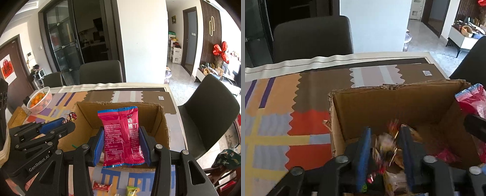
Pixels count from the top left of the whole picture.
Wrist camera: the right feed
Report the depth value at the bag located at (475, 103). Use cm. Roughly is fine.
About 11 centimeters from the camera.
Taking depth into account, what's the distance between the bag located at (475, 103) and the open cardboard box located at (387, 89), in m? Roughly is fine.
About 0.12 meters apart.
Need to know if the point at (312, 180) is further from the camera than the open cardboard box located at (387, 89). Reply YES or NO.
NO
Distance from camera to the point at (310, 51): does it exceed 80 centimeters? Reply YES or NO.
NO
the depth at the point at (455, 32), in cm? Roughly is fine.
The camera is 187 centimeters from the point at (455, 32).
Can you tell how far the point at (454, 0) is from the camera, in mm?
The depth is 1750 millimeters.
